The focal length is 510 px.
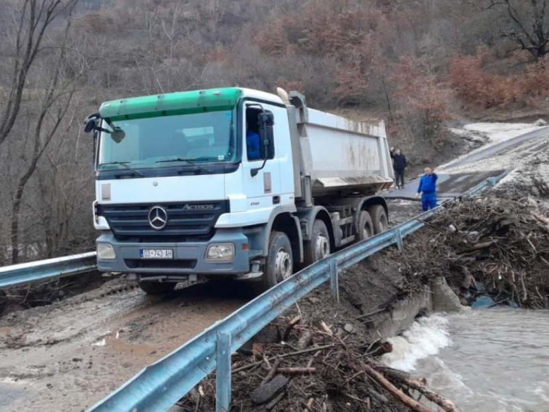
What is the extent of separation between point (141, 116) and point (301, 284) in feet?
9.81

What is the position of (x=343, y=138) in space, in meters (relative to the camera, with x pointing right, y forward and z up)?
(1.35, 9.96, 1.33)

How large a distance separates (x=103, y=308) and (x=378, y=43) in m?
48.3

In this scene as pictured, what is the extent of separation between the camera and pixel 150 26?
1938cm

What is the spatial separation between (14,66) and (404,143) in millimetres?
22653

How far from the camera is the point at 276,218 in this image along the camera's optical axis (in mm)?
7176

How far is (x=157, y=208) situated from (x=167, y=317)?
1397mm

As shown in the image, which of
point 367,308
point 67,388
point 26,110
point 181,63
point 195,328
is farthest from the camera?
point 181,63

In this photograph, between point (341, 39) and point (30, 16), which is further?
point (341, 39)

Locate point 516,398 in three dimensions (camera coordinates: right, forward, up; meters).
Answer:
(2.76, 5.77, -2.19)

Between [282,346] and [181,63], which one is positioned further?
[181,63]

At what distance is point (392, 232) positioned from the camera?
366 inches

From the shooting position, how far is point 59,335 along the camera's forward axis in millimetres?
5970

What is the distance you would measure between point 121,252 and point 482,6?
52.9 m

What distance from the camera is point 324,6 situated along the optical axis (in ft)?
187

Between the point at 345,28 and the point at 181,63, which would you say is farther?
the point at 345,28

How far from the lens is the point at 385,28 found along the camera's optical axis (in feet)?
177

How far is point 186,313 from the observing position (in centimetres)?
657

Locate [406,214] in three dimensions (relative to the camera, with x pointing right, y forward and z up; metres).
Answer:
(4.23, 16.22, -0.28)

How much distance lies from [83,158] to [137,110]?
7.63m

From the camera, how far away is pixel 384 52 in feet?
166

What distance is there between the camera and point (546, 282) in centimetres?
1003

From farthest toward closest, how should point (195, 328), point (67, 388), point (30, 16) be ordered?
point (30, 16)
point (195, 328)
point (67, 388)
